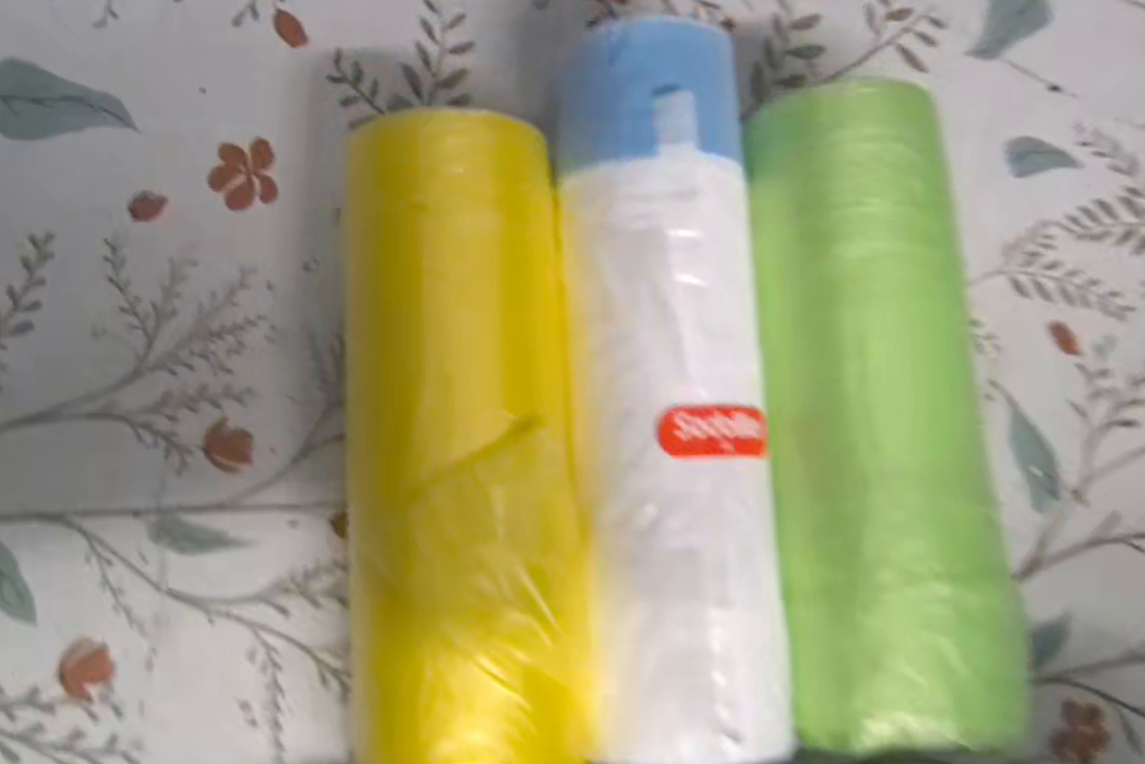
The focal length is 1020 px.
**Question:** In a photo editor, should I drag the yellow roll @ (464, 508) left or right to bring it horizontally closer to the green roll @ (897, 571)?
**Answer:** Right.

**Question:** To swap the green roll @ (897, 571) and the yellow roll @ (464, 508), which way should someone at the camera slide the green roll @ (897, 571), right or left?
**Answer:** Left.

